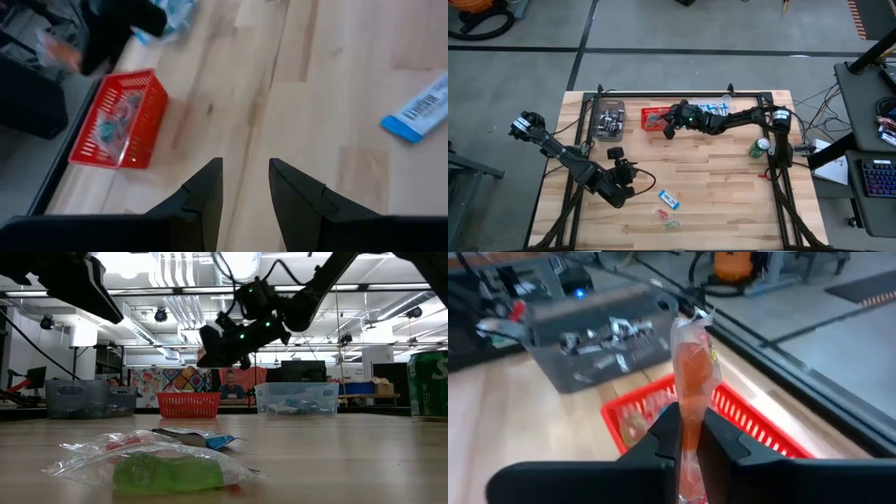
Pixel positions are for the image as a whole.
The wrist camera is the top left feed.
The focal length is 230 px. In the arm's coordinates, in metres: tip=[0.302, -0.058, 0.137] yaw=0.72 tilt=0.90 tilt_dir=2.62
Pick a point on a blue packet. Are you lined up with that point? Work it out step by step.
Blue packet: pixel (421, 110)
Going straight down, the gripper lands at: (291, 209)
Offset right in the picture: about 0.131 m
Offset up in the picture: about 0.075 m
Picture right, in the arm's axes = (cos(yaw), sin(yaw)) = (cos(0.72), sin(0.72)) = (0.752, 0.659)
Picture up, in the arm's axes = (-sin(yaw), cos(yaw)) = (-0.659, 0.752)
Move = offset right * picture right + offset up * picture up = 0.131 * (0.752, 0.659) + 0.075 * (-0.659, 0.752) = (0.049, 0.143) m
Target = tip + move = (0.302, -0.058) + (0.049, 0.143) = (0.351, 0.085) m
Length of the move = sqrt(0.049^2 + 0.143^2) = 0.151 m
Lined up (within 0.02 m)? 0.151 >= 0.02, so no
